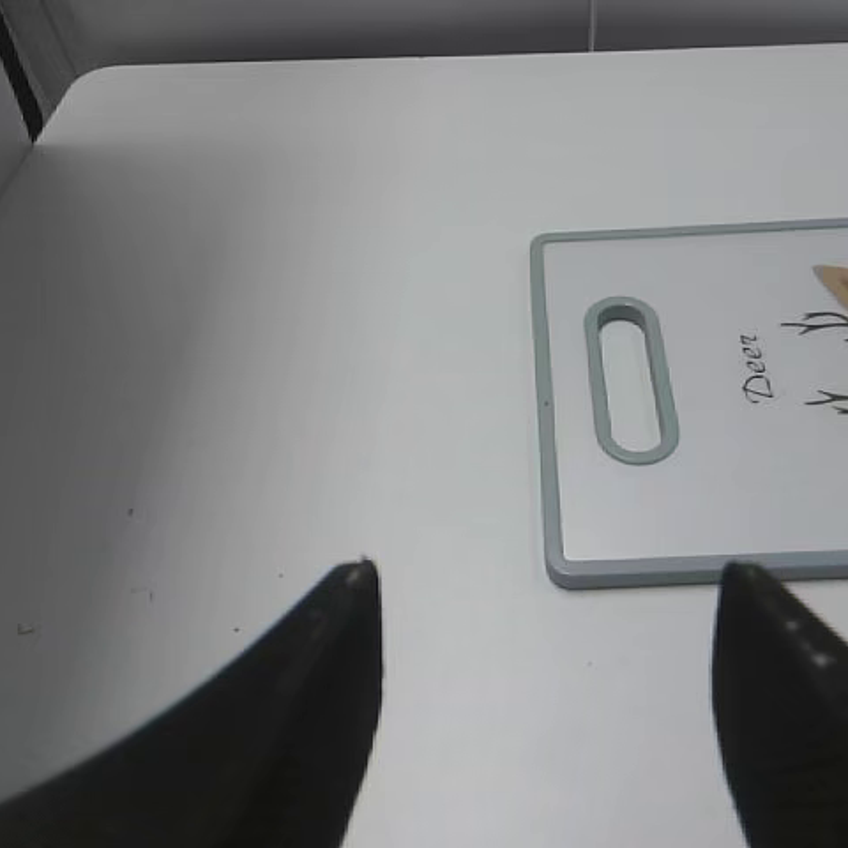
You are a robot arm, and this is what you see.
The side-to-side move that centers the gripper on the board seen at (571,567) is 1.3 cm to the right.
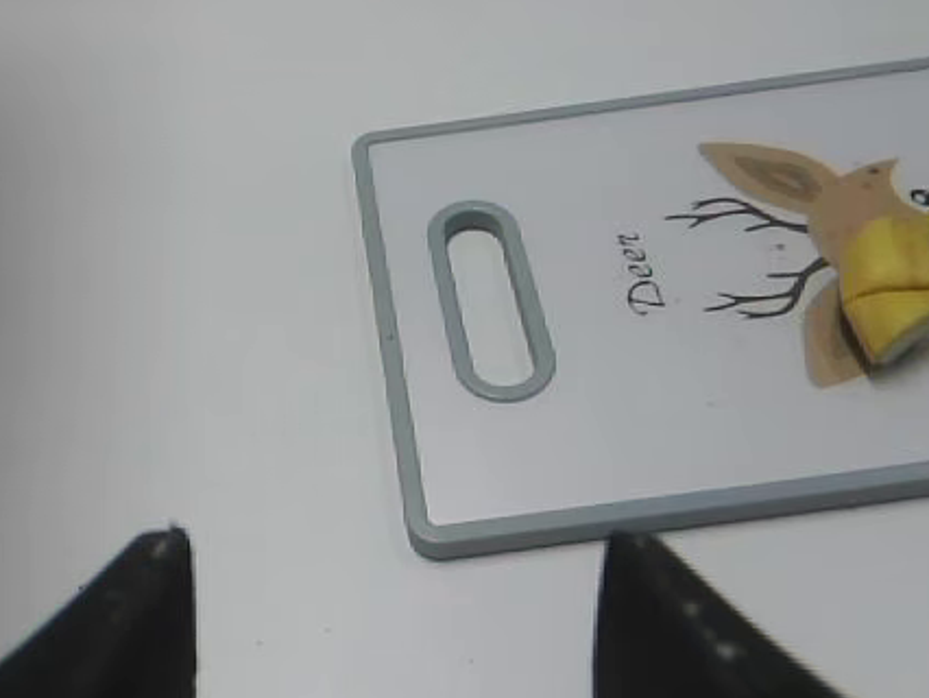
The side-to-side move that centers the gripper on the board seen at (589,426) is 7.7 cm to the right.
